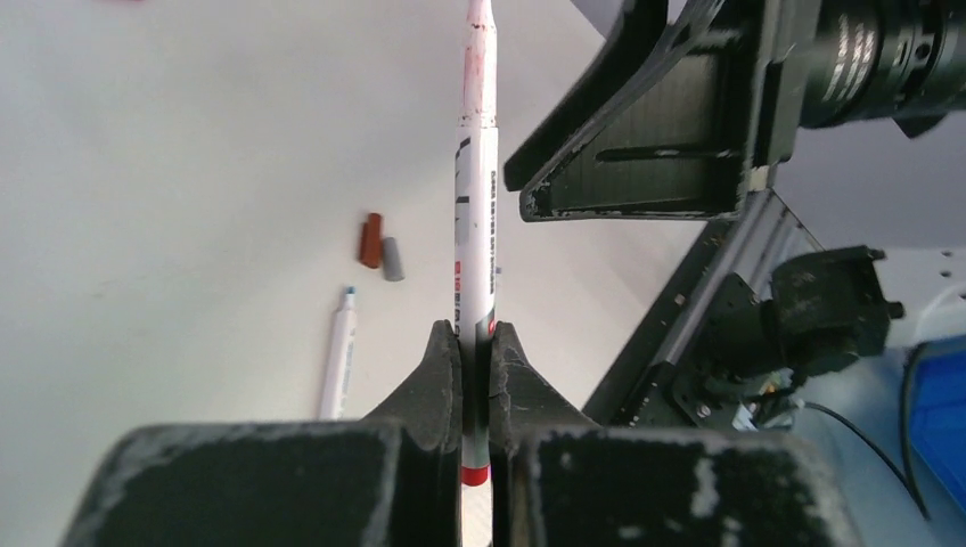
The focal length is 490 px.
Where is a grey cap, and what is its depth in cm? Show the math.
Position in the image: (393, 274)
Edges: (387, 237), (394, 281)
Apparent size = √((394 − 387)² + (281 − 237)²) = 45 px
Physical size ≈ 3.3 cm
Distance = focal length × physical size / apparent size = 490 × 3.3 / 45 = 35.9 cm
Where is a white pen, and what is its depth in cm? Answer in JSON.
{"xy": [477, 158], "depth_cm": 11.1}
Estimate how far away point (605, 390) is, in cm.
40.4
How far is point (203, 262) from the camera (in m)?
0.295
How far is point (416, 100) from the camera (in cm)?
43.2
